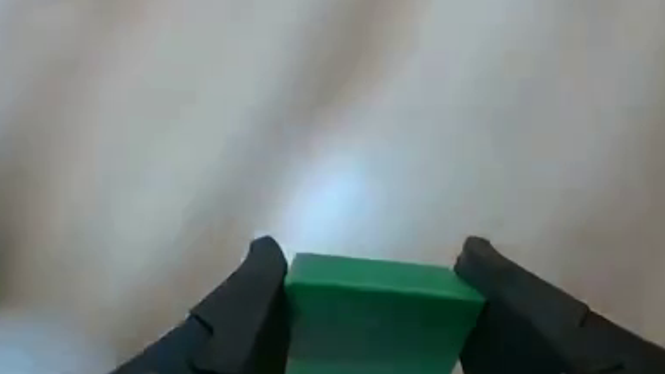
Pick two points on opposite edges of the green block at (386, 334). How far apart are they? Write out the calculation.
True size: about 2.8 cm
Edge pixels: (294, 325), (463, 342)
Size in pixels = sqrt((463 - 294)^2 + (342 - 325)^2) = 170 px
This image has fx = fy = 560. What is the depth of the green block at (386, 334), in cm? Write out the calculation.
Distance = focal length * true size / size in pixels = 560 * 2.8 / 170 = 9.2 cm
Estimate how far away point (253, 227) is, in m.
0.215
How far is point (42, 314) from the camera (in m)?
0.221
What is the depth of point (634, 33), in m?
0.207
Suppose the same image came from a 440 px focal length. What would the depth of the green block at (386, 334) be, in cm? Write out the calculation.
Distance = focal length * true size / size in pixels = 440 * 2.8 / 170 = 7.2 cm
